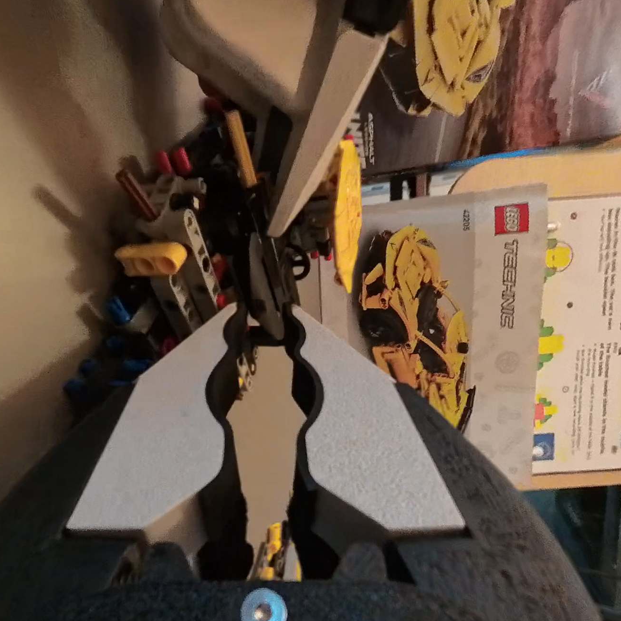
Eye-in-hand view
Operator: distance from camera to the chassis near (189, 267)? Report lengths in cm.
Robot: 12.7 centimetres
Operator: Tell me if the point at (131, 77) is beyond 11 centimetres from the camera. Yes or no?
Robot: Yes
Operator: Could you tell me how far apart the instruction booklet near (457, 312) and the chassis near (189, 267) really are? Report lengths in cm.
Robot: 29.9 centimetres
